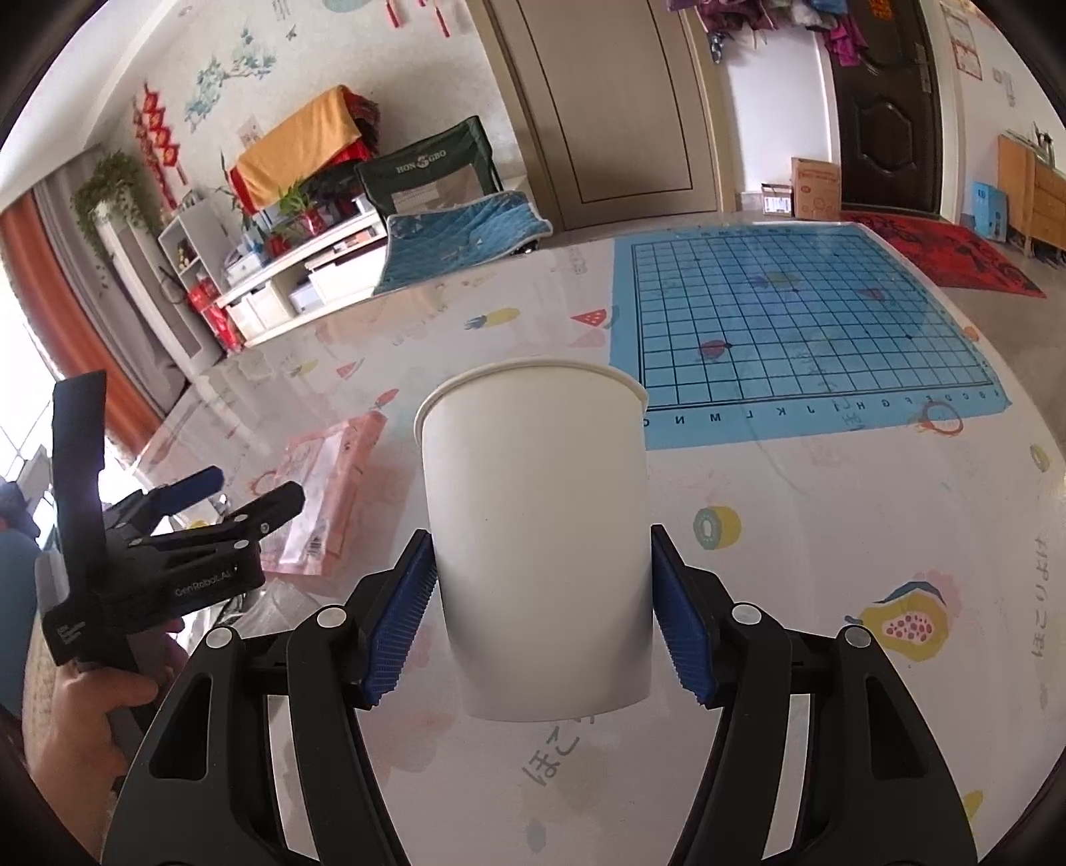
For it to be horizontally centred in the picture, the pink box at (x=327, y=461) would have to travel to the right.
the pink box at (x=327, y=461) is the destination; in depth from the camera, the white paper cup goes farther
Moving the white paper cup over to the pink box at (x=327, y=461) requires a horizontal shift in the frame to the left.
